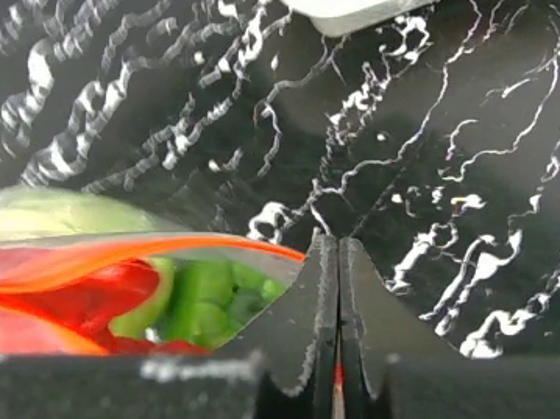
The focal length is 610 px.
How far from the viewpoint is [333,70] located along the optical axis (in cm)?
47.1

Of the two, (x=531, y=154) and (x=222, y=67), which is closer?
(x=531, y=154)

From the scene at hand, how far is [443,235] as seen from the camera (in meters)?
0.434

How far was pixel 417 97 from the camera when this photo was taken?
461 mm

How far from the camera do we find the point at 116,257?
153 millimetres

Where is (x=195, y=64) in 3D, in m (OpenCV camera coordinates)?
(-0.065, -0.113, 0.478)

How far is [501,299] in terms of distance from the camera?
16.55 inches

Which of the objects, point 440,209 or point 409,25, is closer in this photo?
point 440,209

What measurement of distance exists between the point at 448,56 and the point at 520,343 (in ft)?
0.733

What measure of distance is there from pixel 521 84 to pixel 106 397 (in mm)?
480

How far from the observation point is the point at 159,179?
1.500 feet

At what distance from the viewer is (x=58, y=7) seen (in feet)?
1.632

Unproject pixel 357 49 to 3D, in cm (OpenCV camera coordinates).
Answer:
(6.2, -12.7, 47.4)

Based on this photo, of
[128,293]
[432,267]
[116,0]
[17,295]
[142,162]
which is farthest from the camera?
[116,0]

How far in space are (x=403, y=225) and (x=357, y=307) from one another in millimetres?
348

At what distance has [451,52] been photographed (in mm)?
469

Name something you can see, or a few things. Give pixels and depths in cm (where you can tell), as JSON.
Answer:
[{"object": "zipper", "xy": [136, 248], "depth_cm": 15.7}, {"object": "cabbage", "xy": [27, 214]}]

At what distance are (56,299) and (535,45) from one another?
43.8 cm
